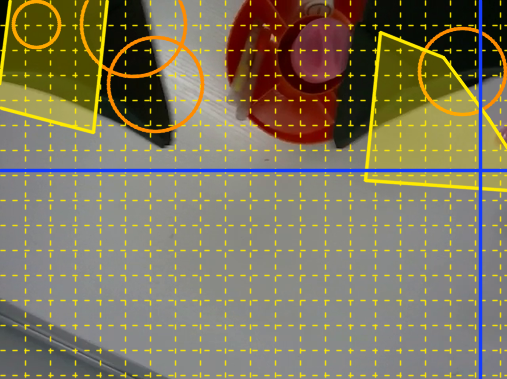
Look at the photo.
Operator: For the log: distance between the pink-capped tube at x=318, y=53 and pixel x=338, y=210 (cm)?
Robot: 24.0
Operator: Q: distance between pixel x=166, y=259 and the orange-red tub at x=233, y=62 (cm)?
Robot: 27.9
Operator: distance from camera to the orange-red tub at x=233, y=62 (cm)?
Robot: 28.3
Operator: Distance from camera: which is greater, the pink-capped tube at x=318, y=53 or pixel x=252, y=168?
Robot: pixel x=252, y=168
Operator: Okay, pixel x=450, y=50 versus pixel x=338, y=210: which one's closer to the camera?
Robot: pixel x=450, y=50
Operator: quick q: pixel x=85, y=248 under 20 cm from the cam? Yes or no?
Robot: no
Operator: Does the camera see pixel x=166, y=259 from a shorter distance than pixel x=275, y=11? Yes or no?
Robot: no
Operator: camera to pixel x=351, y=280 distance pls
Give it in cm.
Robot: 43.1
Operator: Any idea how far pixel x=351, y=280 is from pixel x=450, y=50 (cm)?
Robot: 41.6
